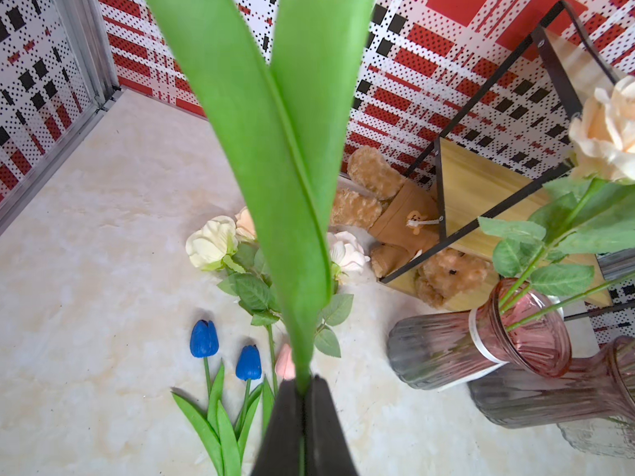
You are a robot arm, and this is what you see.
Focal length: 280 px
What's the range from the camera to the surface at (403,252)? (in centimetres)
49.7 cm
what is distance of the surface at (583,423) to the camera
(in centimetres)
49.5 cm
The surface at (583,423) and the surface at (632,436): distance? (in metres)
0.058 m
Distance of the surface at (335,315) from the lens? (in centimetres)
45.4 cm
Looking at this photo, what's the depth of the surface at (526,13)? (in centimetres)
38.5 cm
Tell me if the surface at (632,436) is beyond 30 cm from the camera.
yes
